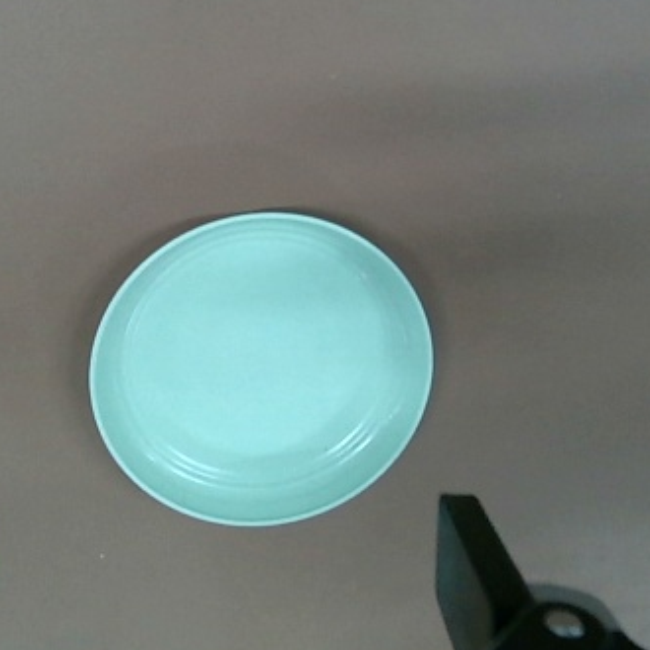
(1) would the blue plate be more than 310 millimeters across
1. Yes
2. No
Solution: 2
(2) Tell me the distance between the camera and the blue plate.
1. 247 millimeters
2. 457 millimeters
Solution: 2
